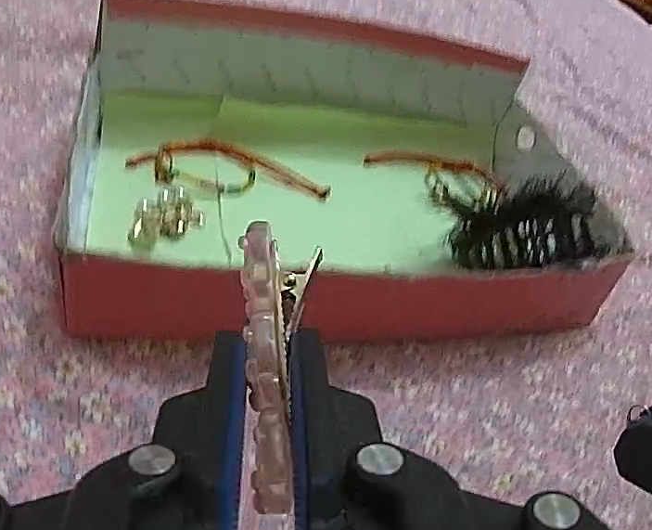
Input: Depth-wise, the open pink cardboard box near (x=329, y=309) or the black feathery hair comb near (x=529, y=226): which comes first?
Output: the open pink cardboard box
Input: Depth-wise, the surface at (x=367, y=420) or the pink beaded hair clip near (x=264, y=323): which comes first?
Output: the surface at (x=367, y=420)
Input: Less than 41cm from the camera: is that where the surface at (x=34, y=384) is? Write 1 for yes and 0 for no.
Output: 1
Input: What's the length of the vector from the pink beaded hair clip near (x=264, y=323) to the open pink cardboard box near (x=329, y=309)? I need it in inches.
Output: 4.0in
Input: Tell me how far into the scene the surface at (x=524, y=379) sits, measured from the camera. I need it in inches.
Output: 10.3in
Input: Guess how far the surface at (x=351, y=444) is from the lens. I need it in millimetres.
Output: 88mm
